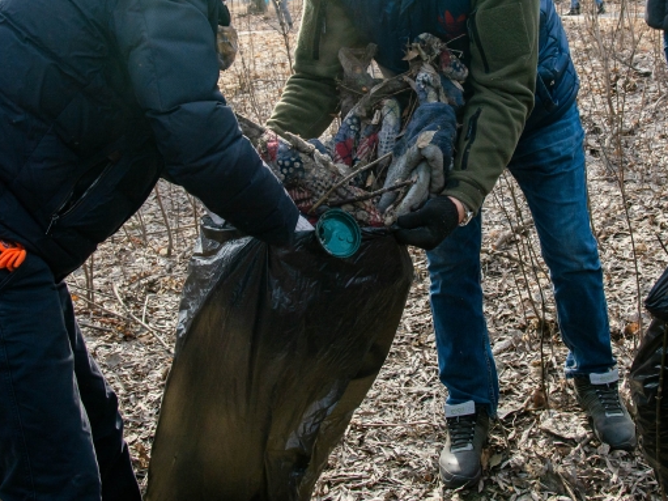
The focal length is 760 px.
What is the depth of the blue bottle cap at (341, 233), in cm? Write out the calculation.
Opposite edges: (337, 208), (337, 258)
Actual span ≈ 10.9 cm
Span in pixels = 258 - 208 = 50 px
Depth = focal length · actual span / span in pixels = 760 · 10.9 / 50 = 165.7 cm
